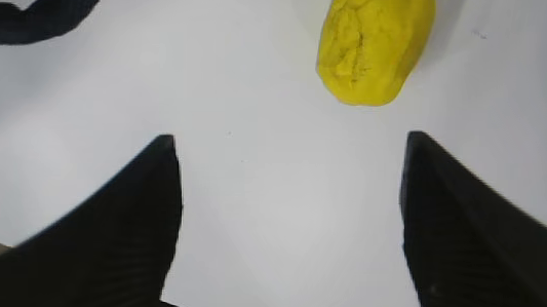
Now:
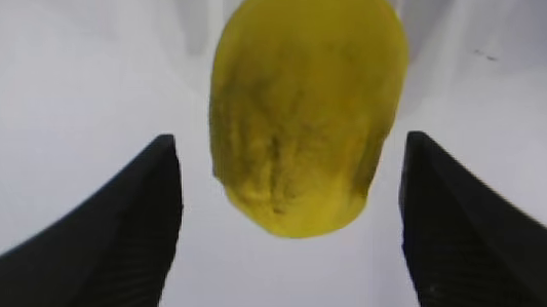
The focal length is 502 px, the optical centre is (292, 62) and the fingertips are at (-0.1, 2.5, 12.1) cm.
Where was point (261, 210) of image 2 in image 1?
[343, 81]
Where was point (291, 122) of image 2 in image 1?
[374, 25]
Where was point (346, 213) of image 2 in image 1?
[391, 87]
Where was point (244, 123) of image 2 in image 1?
[346, 27]
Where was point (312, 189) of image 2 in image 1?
[376, 66]
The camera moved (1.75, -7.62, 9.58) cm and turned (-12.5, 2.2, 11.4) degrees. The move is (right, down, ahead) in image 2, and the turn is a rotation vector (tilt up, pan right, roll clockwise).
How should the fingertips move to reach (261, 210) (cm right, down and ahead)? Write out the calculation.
Match in image 1: (343, 81)
Lens distortion: small
Corrected for the turn = (343, 81) rotated by (12.5, -2.2, -11.4) degrees = (316, -37)
Parallax in y = -37 − 210 = -247 px
Pixels from centre = -37 − 62 = -99 px
Depth = (focal length × move down − pixels from centre × move ahead) ÷ parallax = (502 × (-7.62) − (-99) × 9.58) ÷ (-247) = (-3825.24 − (-948.42)) ÷ (-247) = -2876.82 ÷ (-247) = 11.6 cm
Right of the camera = (x − centre x) × depth ÷ focal length = (261 − 292) × 11.6 ÷ 502 = -0.7 cm
Down from the camera = (y − centre y) × depth ÷ focal length = (210 − 62) × 11.6 ÷ 502 = 3.4 cm
Offset = (right, down, depth) − fingertips = (-0.7, 3.4, 11.6) − (-0.1, 2.5, 12.1) = (-0.6, 0.9, -0.5) cm
Between the fingers? yes
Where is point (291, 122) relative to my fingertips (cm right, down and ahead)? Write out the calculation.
Match in image 1: (374, 25)
Lens distortion: small
Corrected for the turn = (374, 25) rotated by (12.5, -2.2, -11.4) degrees = (337, -102)
Parallax in y = -102 − 122 = -224 px
Pixels from centre = -102 − 62 = -164 px
Depth = (focal length × move down − pixels from centre × move ahead) ÷ parallax = (502 × (-7.62) − (-164) × 9.58) ÷ (-224) = (-3825.24 − (-1571.12)) ÷ (-224) = -2254.12 ÷ (-224) = 10.1 cm
Right of the camera = (x − centre x) × depth ÷ focal length = (291 − 292) × 10.1 ÷ 502 = 0.0 cm
Down from the camera = (y − centre y) × depth ÷ focal length = (122 − 62) × 10.1 ÷ 502 = 1.2 cm
Offset = (right, down, depth) − fingertips = (0.0, 1.2, 10.1) − (-0.1, 2.5, 12.1) = (0.1, -1.3, -2.0) cm
Between the fingers? no
